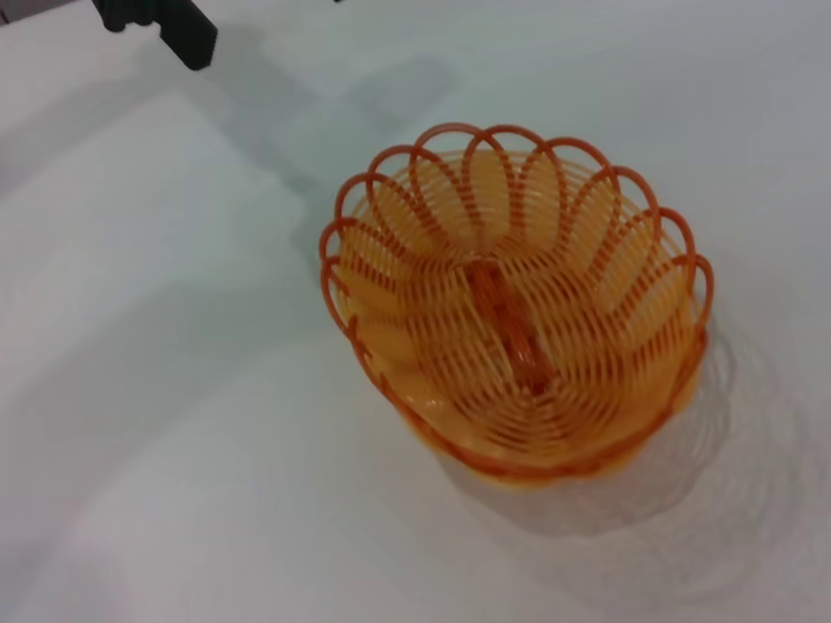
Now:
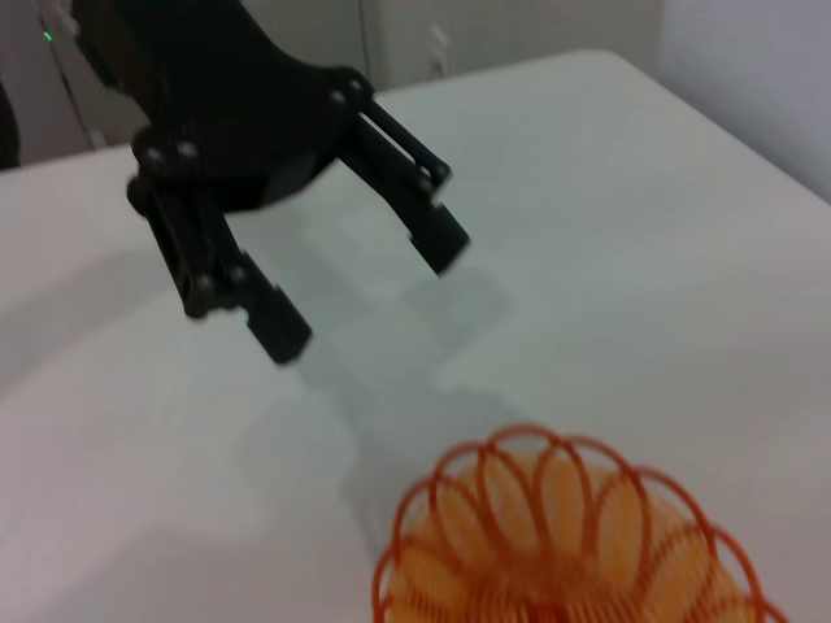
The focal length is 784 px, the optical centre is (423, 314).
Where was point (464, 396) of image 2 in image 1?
hidden
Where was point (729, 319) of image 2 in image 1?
[646, 54]
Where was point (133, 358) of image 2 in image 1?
[94, 167]
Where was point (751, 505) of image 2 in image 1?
[667, 187]
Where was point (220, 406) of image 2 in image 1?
[180, 190]
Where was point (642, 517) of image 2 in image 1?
[557, 183]
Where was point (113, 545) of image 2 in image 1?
[100, 301]
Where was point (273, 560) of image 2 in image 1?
[244, 290]
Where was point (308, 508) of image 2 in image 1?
[271, 251]
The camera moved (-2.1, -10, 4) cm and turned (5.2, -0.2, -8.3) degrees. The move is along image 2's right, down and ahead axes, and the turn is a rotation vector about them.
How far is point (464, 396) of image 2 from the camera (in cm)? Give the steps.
Match in image 1: hidden, so can't triangulate
Depth ≈ 43.3 cm
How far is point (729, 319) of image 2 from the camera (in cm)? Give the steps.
Match in image 1: (646, 54)
Lens distortion: small
Corrected for the turn = (646, 54) rotated by (-5.2, 0.2, 8.3) degrees = (673, 164)
Disparity in y = 164 − 319 = -155 px
Pixels from centre = 164 − 314 = -150 px
Depth = (focal length × move down − pixels from centre × move ahead) ÷ disparity = (784 × (-10) − (-150) × 4) ÷ (-155) = (-7840 − (-600)) ÷ (-155) = -7240 ÷ (-155) = 46.7 cm
